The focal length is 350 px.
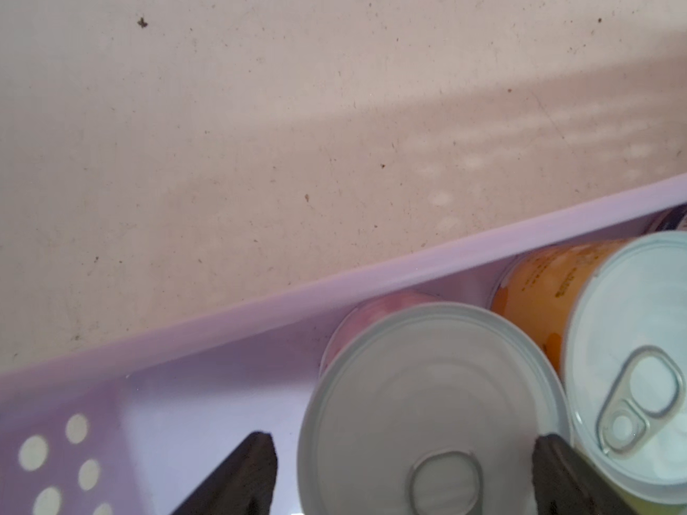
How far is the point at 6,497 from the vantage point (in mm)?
108

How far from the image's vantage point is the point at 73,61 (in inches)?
6.39

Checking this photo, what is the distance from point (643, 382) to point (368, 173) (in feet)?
0.40

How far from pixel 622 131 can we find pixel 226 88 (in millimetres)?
186

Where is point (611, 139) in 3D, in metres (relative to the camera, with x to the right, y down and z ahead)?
(0.132, -0.054, 0.153)

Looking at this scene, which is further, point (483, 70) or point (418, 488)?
point (483, 70)

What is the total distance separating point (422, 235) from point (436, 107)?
0.182ft

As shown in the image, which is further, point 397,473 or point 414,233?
point 414,233

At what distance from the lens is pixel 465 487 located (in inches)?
3.56

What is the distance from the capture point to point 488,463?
90mm

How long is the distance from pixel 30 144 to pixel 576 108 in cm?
23.5

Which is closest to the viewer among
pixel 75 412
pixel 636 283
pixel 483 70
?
pixel 636 283

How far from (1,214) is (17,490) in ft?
0.33

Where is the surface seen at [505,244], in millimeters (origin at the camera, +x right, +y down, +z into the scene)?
(36, -3, 73)

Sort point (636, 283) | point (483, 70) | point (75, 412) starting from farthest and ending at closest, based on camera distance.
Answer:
point (483, 70) > point (75, 412) > point (636, 283)

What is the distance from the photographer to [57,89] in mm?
162

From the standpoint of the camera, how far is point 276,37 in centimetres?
16.0

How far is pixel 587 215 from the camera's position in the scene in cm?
7.3

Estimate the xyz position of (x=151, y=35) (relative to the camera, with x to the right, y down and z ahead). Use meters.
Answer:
(-0.078, -0.086, 0.162)

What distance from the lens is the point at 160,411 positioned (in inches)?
6.06

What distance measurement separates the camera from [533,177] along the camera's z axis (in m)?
0.15

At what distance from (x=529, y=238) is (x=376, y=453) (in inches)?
2.56

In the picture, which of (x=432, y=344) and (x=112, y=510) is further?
(x=112, y=510)
